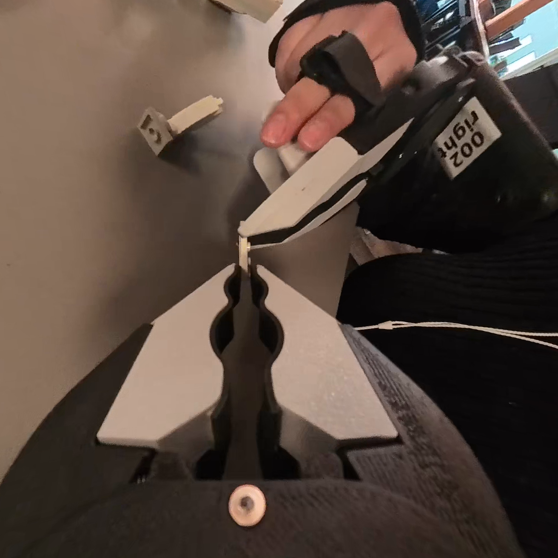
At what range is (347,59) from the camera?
150mm

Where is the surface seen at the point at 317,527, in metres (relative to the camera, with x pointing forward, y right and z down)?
(0.046, 0.006, 0.039)

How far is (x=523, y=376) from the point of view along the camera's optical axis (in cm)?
21.1

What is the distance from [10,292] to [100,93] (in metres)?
0.102

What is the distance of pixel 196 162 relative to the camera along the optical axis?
179mm

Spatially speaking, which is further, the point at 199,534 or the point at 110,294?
the point at 110,294

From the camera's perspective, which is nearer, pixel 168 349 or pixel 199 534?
pixel 199 534

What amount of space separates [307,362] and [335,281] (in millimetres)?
198

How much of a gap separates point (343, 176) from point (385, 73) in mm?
74

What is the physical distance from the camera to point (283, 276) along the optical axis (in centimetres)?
22.0

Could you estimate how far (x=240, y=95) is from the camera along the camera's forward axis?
0.224m

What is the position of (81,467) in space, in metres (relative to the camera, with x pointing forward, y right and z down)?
(0.053, -0.038, 0.037)

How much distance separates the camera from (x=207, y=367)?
78 mm

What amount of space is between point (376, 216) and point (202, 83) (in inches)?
10.32

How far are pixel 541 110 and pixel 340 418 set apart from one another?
1.199 m

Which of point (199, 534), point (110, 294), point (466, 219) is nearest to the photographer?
point (199, 534)

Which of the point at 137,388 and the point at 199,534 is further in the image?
the point at 137,388

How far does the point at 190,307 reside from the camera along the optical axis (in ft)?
0.330

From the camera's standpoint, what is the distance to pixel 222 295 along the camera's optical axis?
10.7 cm

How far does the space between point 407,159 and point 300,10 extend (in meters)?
0.108

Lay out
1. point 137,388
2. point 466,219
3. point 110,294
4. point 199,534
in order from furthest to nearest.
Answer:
point 466,219, point 110,294, point 137,388, point 199,534

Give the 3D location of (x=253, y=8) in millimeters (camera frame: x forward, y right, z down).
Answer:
(226, -20, -188)

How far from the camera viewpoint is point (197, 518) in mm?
45
